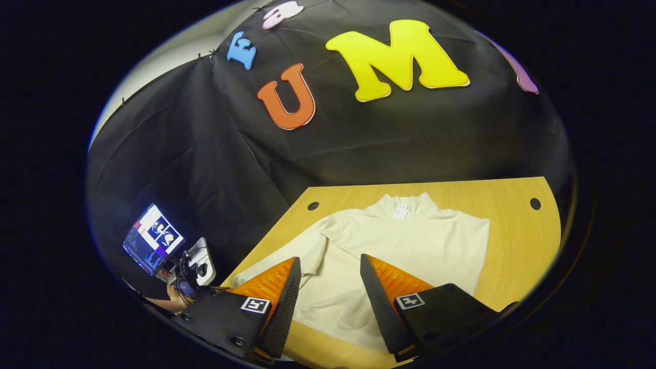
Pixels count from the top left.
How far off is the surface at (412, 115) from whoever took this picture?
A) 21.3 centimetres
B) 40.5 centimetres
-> B
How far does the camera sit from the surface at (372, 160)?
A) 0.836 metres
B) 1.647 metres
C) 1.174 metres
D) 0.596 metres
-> D
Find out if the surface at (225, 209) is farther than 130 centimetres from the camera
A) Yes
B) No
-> B
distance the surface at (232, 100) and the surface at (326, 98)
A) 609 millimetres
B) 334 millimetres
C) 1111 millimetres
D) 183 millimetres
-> A
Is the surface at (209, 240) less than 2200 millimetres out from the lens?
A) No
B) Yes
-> B
